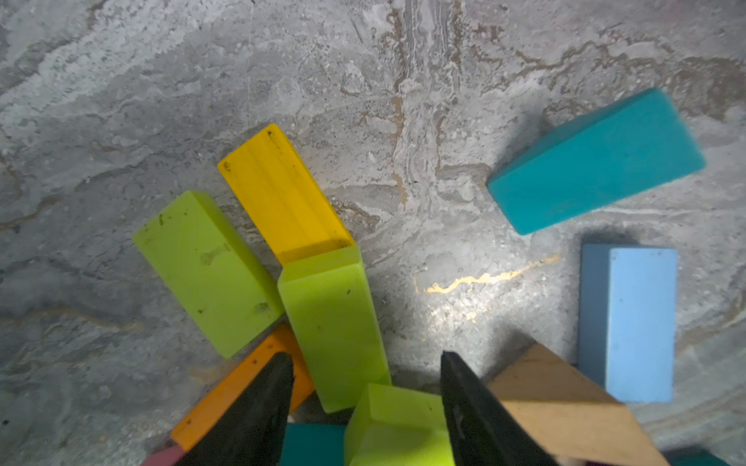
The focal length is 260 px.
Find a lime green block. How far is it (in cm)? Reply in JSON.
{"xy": [190, 243], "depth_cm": 10.7}
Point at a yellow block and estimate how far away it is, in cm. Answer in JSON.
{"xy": [281, 196], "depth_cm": 10.7}
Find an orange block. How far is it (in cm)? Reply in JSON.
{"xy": [200, 419], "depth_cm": 10.8}
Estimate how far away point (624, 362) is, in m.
0.108
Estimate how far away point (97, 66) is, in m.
0.117
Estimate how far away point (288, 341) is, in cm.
11.3
